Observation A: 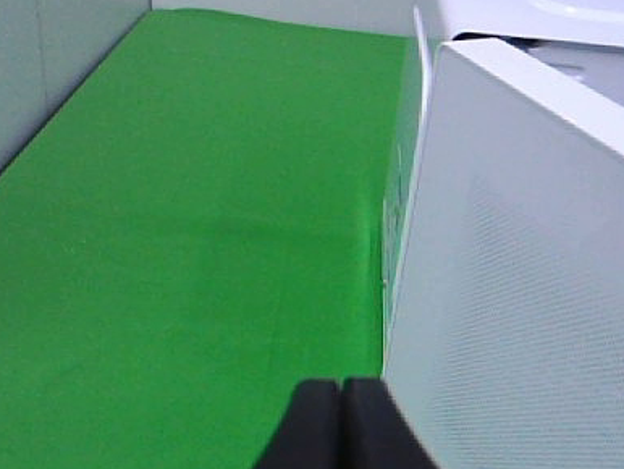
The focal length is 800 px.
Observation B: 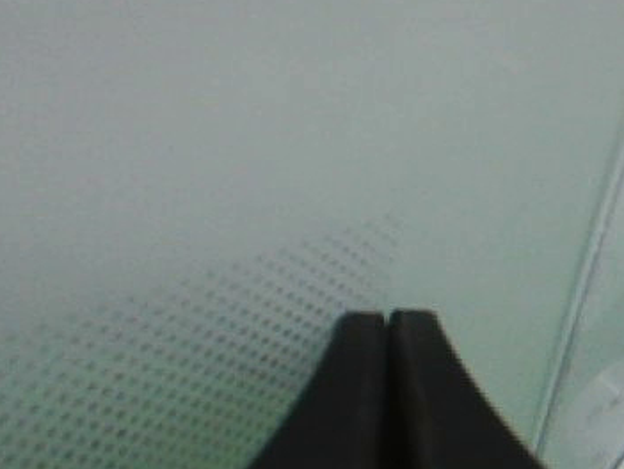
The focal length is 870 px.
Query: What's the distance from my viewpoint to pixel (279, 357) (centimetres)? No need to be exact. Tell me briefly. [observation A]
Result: The scene depth at pixel (279, 357) is 49 centimetres.
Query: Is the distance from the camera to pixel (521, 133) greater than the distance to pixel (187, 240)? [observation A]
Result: no
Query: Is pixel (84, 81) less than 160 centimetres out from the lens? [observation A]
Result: yes
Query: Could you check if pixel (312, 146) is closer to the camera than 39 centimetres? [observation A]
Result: no
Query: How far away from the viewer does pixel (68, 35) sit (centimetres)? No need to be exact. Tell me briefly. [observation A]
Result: The camera's distance to pixel (68, 35) comes out to 79 centimetres.
